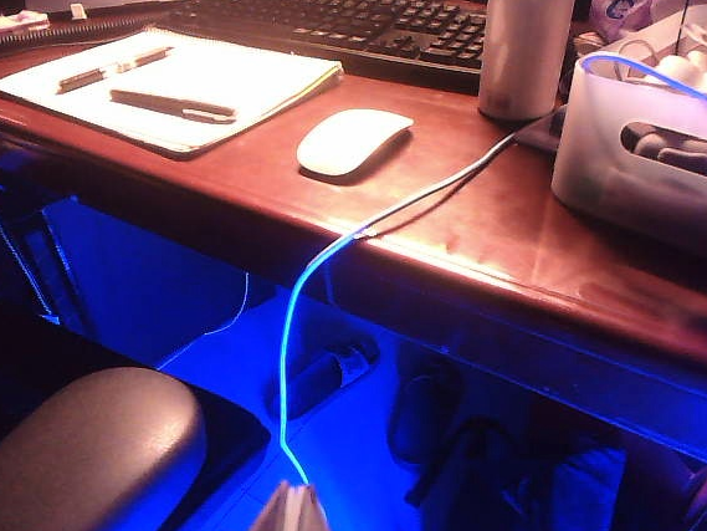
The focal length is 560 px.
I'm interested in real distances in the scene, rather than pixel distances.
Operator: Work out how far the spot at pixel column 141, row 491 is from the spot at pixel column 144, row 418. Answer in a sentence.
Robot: The direct distance between the spot at pixel column 141, row 491 and the spot at pixel column 144, row 418 works out to 4 cm.
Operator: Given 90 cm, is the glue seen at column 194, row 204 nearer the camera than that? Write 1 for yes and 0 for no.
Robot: No glue in view, so I can't say.
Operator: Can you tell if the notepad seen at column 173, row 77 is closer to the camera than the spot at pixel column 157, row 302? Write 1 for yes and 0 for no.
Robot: 1
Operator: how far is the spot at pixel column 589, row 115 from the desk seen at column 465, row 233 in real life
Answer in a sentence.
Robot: The distance of the desk seen at column 465, row 233 from the spot at pixel column 589, row 115 is about 10 cm.
